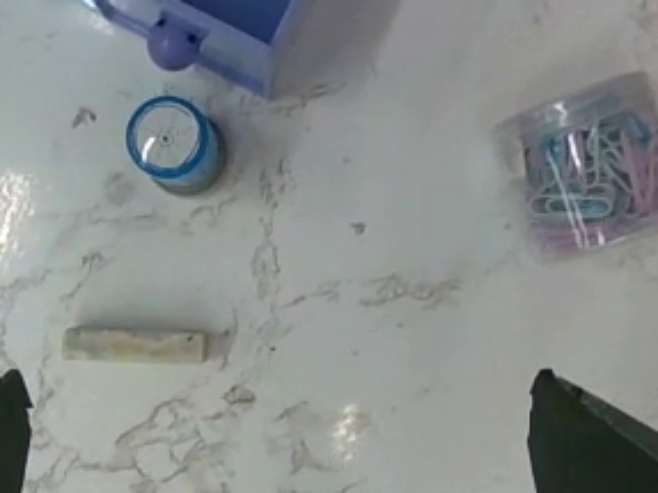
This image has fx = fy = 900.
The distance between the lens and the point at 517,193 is fourteen inches.
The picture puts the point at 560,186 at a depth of twelve inches.
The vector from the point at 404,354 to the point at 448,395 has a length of one inch.
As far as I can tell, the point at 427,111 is fourteen inches from the camera.
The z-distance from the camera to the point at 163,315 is fourteen inches.
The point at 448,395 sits fourteen inches from the camera.
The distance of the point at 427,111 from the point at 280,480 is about six inches.
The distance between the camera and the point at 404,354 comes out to fourteen inches.
